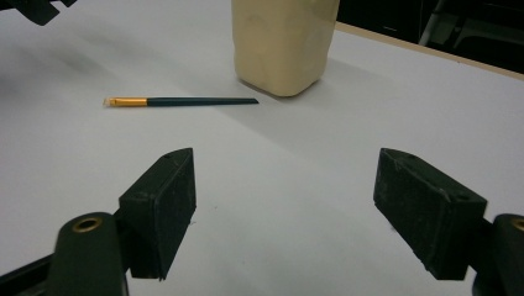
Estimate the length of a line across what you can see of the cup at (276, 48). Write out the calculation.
Actual size ≈ 9.5 cm
Opposite edges: (234, 48), (328, 48)
Size in the image = 328 - 234 = 94 px
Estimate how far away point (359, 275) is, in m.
0.153
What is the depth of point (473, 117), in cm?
26.8
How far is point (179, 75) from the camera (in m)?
0.309
